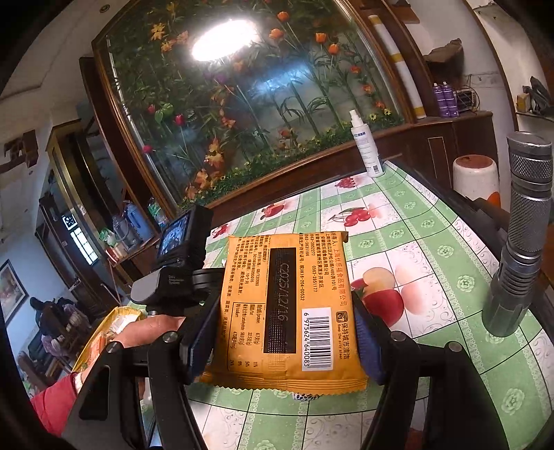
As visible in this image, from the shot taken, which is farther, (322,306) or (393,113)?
(393,113)

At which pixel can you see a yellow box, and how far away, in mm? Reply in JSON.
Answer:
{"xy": [108, 326], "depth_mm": 381}

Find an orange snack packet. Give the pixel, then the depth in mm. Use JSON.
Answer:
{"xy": [287, 307], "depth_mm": 98}

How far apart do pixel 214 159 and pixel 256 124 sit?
1.139ft

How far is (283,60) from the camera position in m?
0.940

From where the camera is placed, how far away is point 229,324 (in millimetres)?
95

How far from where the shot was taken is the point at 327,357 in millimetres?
81

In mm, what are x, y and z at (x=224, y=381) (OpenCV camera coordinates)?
(-27, 65, 79)

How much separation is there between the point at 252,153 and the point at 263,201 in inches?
12.71

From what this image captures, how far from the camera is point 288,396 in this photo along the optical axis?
153 mm

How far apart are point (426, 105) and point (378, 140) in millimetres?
516

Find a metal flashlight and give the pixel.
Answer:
(519, 235)

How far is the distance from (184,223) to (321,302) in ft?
0.592

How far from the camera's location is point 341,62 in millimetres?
916

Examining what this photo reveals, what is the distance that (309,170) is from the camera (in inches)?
46.84

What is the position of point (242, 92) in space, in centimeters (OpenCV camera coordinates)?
(-24.1, -88.3, 105.8)

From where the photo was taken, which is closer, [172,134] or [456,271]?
[456,271]

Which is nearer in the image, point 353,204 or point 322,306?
point 322,306

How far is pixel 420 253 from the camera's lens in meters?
0.222

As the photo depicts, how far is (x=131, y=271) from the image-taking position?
1.847 metres
